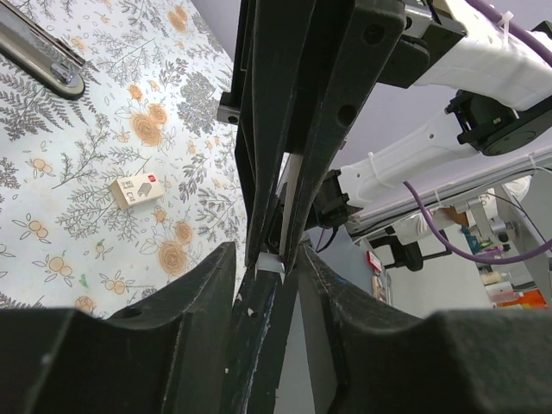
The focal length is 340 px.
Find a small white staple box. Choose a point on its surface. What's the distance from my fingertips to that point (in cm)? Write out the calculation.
Where the fingertips would meet: at (266, 251), depth ≈ 14.9 cm
Small white staple box: at (133, 190), depth ≈ 36.3 cm
Ahead = object depth − fingertip depth = 36.3 − 14.9 = 21.4 cm
Right of the fingertips ≈ -14.5 cm
Down from the fingertips ≈ -3.9 cm
Total distance = √(ahead² + right² + down²) = √(21.4² + (-14.5)² + (-3.9)²) = 26.1 cm
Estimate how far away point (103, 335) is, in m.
0.041
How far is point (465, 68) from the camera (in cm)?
28.7
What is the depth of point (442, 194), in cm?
83.4
